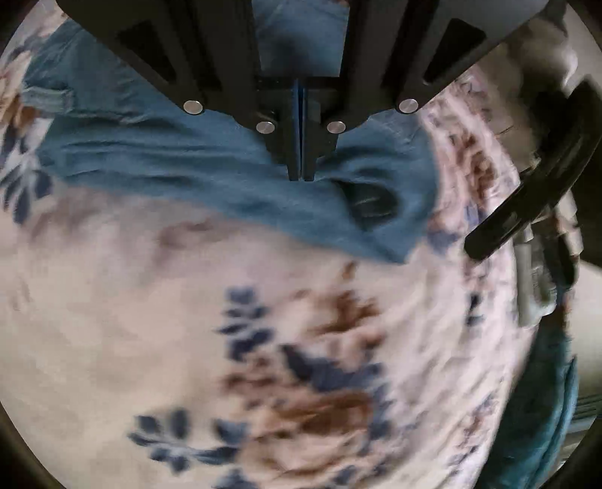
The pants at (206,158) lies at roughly 8.9 centimetres from the camera.
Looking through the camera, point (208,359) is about 7.5 centimetres away.
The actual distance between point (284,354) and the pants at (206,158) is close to 8.9 centimetres.
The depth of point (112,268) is 6.8 centimetres.
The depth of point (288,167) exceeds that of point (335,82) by 3.3 centimetres.
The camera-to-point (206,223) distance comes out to 9.0 centimetres.
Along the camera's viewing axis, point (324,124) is 7.1 centimetres out.
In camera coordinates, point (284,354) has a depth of 8.8 centimetres.
